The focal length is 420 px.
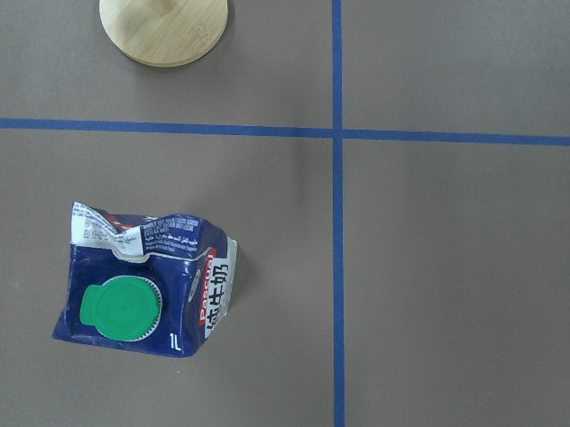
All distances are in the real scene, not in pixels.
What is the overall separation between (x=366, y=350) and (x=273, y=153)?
0.698 feet

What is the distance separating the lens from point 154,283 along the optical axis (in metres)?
0.218

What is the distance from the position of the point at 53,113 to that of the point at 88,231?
265 mm

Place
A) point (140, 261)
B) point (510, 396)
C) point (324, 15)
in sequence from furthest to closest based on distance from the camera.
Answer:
point (324, 15) > point (510, 396) > point (140, 261)

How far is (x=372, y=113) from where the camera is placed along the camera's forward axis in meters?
0.435

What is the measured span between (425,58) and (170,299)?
37.6 cm

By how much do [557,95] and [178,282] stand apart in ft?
1.482

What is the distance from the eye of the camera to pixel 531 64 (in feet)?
1.490

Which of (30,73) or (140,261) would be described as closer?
(140,261)

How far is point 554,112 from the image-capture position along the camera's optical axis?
44.8 cm

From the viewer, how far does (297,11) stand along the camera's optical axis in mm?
445

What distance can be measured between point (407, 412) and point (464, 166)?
0.250 metres

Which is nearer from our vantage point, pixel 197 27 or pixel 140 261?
pixel 140 261

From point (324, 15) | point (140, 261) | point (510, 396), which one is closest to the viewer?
point (140, 261)

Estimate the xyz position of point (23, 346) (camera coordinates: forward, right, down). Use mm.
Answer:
(382, -239, 122)

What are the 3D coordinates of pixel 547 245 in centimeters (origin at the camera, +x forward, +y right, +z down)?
(42.7, 26.8, 3.3)

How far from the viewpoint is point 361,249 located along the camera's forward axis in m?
0.414

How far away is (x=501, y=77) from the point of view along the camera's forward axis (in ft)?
1.475

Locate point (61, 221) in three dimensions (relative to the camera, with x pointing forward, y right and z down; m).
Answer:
(0.400, -0.213, 0.007)

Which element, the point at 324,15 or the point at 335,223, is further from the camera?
the point at 324,15

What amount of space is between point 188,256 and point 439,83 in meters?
0.353

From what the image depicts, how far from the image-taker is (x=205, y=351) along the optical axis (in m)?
0.392

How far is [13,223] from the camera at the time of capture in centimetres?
39.7
